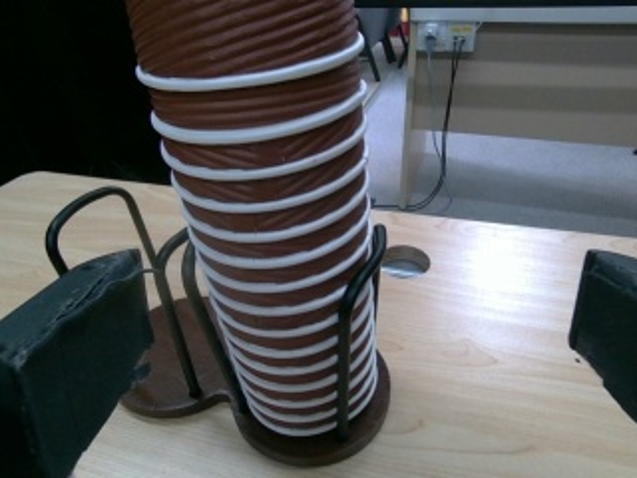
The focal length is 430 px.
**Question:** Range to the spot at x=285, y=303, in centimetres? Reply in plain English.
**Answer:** Somewhere near 19.1 cm.

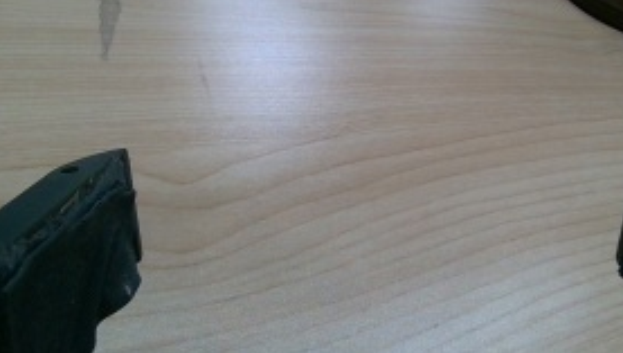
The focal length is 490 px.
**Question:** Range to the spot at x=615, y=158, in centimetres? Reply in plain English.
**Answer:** Somewhere near 20.1 cm.

